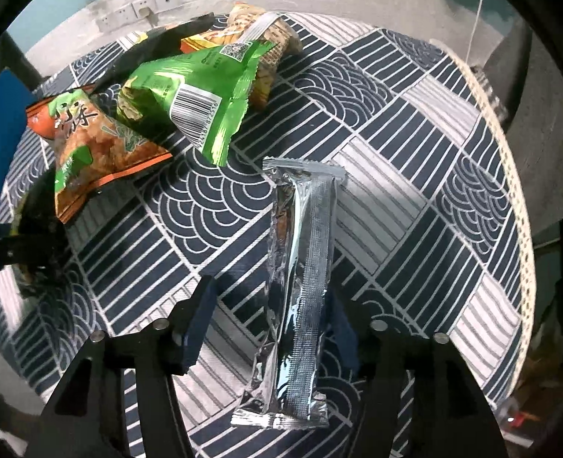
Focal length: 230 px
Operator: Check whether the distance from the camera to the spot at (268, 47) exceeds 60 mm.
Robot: yep
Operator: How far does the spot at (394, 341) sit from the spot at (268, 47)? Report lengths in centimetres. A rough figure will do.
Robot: distance from the spot at (268, 47) to the spot at (394, 341) is roughly 15 cm
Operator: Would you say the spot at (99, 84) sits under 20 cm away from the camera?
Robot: yep
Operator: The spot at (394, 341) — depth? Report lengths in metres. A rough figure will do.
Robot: The distance from the camera to the spot at (394, 341) is 0.07 m.
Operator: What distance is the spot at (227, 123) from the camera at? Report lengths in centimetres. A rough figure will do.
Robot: In camera coordinates, the spot at (227, 123) has a depth of 10 cm.
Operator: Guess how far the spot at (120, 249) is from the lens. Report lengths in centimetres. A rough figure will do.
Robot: The estimated depth of the spot at (120, 249) from the camera is 12 cm.
